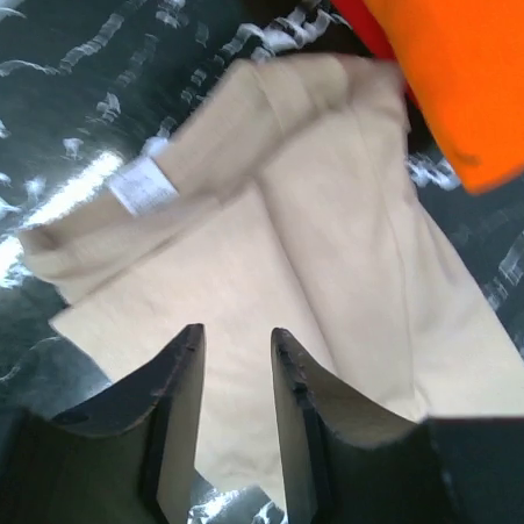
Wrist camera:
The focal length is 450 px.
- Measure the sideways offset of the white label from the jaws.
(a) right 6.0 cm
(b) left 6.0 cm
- b
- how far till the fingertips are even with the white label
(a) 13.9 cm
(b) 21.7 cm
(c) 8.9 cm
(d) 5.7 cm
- a
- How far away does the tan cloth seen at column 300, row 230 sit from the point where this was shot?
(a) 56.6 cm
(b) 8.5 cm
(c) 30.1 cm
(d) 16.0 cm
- c
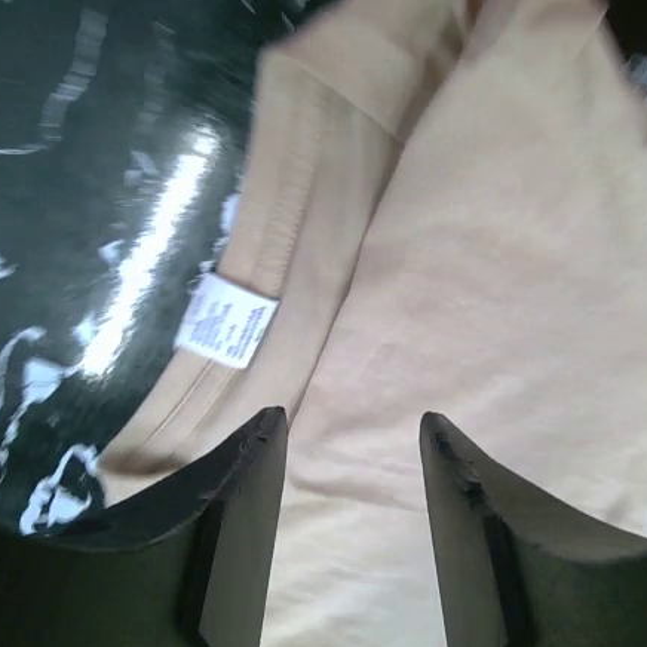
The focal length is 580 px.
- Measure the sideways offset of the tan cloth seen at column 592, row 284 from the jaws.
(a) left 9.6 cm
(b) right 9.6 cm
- b
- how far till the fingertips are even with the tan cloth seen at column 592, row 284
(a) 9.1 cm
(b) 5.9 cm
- a
